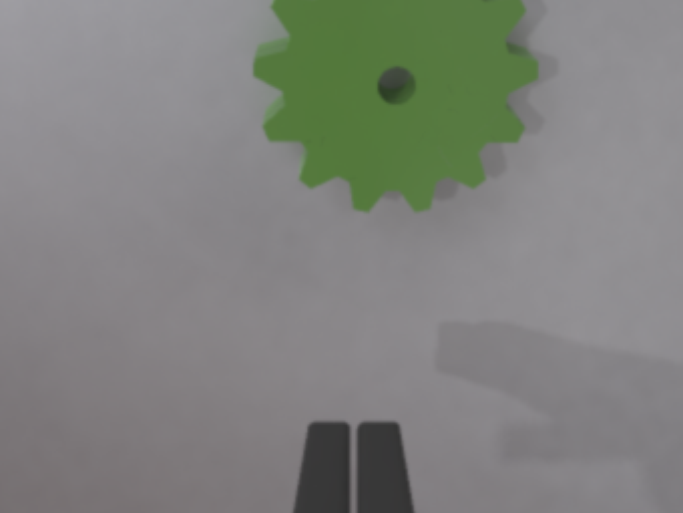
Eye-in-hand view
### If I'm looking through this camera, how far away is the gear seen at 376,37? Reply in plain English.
Roughly 0.127 m from the viewpoint.

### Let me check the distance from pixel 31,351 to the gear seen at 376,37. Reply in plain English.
Somewhere around 0.107 m.

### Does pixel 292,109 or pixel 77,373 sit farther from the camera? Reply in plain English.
The farther one is pixel 77,373.

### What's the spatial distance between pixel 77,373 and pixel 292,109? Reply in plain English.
0.086 m

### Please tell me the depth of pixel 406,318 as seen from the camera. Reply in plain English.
0.168 m, roughly.

